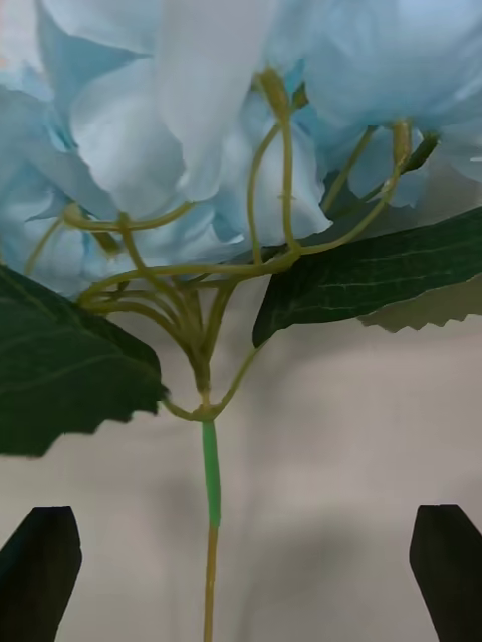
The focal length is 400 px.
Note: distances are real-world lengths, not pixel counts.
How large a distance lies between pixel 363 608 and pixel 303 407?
0.074 m

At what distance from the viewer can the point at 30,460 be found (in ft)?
0.466

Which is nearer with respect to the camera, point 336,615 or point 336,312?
point 336,312

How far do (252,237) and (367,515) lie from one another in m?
0.104

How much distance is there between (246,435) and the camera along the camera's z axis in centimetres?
13.2

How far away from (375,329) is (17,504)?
14.2cm

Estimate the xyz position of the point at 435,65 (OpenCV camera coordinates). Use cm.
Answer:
(3.5, -4.5, 6.8)

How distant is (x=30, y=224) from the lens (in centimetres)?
9.6

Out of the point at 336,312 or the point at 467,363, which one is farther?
the point at 467,363

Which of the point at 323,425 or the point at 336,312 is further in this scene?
the point at 323,425

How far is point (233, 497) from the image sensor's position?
0.135 meters

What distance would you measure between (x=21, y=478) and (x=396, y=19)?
0.557 ft

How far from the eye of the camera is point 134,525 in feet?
0.460

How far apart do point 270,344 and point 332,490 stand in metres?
0.053

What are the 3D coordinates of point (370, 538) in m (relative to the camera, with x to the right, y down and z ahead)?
(0.045, 0.072, 0.131)

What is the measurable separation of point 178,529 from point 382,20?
0.150 metres

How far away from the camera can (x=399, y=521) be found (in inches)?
5.09

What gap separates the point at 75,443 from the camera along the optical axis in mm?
139

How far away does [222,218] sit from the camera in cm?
7.9

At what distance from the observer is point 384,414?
4.95 inches

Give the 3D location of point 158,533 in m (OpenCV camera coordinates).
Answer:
(-0.028, 0.075, 0.140)
